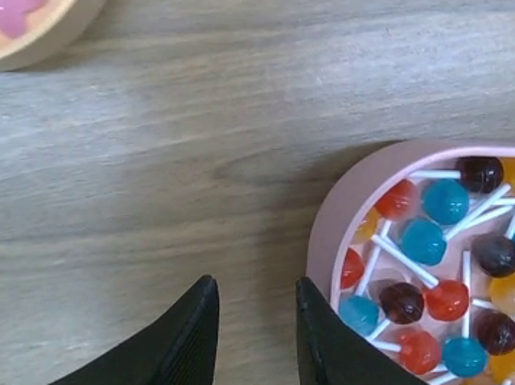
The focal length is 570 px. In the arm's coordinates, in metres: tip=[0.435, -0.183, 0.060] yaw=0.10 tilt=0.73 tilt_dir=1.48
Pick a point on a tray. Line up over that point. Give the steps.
Tray: at (320, 242)
Spot straight below the gripper: (238, 256)
Offset right in the picture ≈ 0.024 m
Offset up in the picture ≈ 0.007 m
Picture right, in the arm's axes = (cos(yaw), sin(yaw)) = (cos(0.10), sin(0.10)) = (0.995, 0.100)
Picture up, in the arm's axes = (-sin(yaw), cos(yaw)) = (-0.100, 0.995)
Move = offset right × picture right + offset up × picture up = 0.024 × (0.995, 0.100) + 0.007 × (-0.100, 0.995) = (0.023, 0.009) m
Goal = tip + move = (0.435, -0.183) + (0.023, 0.009) = (0.458, -0.174) m
Distance to move = √(0.023² + 0.009²) = 0.025 m
Lined up before moving (within 0.02 m)? 0.025 ≥ 0.02, so no
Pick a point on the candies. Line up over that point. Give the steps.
Candies: at (446, 204)
Spot straight below the gripper: (238, 256)
Offset right in the picture ≈ 0.064 m
Offset up in the picture ≈ 0.018 m
Picture right, in the arm's axes = (cos(yaw), sin(yaw)) = (cos(0.10), sin(0.10)) = (0.995, 0.100)
Picture up, in the arm's axes = (-sin(yaw), cos(yaw)) = (-0.100, 0.995)
Move = offset right × picture right + offset up × picture up = 0.064 × (0.995, 0.100) + 0.018 × (-0.100, 0.995) = (0.062, 0.024) m
Goal = tip + move = (0.435, -0.183) + (0.062, 0.024) = (0.497, -0.159) m
Distance to move = √(0.062² + 0.024²) = 0.066 m
Lined up before moving (within 0.02 m)? 0.066 ≥ 0.02, so no
